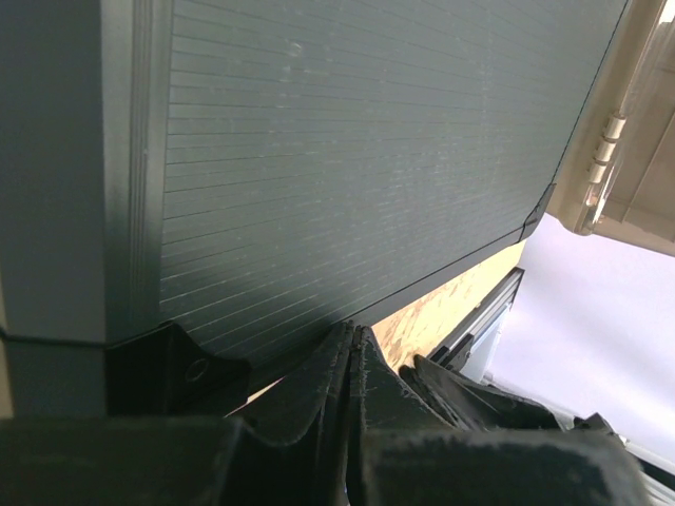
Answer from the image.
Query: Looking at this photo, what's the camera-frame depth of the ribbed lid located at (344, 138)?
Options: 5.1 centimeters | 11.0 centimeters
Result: 11.0 centimeters
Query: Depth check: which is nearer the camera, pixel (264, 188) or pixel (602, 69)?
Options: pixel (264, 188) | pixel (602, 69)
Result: pixel (264, 188)
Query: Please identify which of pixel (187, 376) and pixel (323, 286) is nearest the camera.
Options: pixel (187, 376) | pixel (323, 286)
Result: pixel (187, 376)
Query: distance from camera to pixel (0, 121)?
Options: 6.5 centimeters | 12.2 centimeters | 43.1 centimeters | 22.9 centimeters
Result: 6.5 centimeters
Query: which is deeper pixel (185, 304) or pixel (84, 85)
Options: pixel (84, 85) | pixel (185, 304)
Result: pixel (185, 304)
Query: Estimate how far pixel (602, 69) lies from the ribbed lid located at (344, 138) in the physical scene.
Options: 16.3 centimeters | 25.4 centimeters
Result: 25.4 centimeters
